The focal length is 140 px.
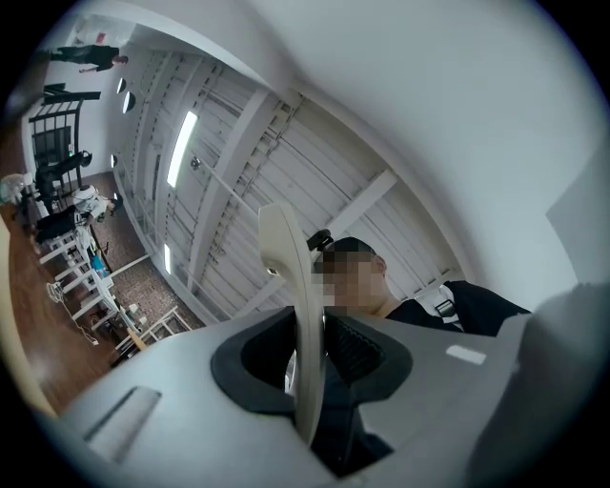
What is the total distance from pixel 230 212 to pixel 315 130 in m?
1.91

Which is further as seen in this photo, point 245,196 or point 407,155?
point 245,196

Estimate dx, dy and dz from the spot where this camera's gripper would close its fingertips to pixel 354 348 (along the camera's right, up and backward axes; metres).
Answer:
(0.019, -0.008, 0.043)

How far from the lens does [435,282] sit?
1.72m

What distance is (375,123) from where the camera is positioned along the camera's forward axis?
93.6 centimetres

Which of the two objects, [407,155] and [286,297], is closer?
[407,155]

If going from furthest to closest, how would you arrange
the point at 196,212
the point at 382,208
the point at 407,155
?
the point at 196,212
the point at 382,208
the point at 407,155

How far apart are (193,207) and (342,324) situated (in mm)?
3678

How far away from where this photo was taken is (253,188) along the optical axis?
2.04 m

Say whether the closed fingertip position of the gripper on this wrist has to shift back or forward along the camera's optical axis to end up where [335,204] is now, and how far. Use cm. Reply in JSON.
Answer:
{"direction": "forward", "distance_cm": 168.0}

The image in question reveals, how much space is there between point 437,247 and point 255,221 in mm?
2768

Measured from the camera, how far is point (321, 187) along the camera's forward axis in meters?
1.76

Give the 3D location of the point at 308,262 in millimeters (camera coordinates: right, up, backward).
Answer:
(1, -16, -99)

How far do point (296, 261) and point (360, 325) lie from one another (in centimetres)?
5.7

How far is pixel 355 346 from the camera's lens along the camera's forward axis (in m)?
0.07

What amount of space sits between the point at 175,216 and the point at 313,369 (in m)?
4.54

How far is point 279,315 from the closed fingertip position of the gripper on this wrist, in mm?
37

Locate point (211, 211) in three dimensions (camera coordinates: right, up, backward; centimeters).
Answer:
(-158.2, 46.8, -209.9)

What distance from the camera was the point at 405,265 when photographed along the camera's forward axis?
1.80 m

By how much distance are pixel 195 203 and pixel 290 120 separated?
98.52 inches

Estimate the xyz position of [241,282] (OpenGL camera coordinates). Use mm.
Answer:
(-1466, -976, -2996)

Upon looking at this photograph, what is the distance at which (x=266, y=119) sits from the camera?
1.48 metres

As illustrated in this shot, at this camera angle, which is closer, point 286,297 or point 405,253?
point 405,253

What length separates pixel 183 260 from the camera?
11.420ft

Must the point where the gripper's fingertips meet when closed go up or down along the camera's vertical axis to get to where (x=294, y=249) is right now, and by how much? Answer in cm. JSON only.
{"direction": "up", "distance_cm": 4.6}

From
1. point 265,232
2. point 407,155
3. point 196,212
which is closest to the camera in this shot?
point 265,232

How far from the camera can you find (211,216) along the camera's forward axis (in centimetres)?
220.7
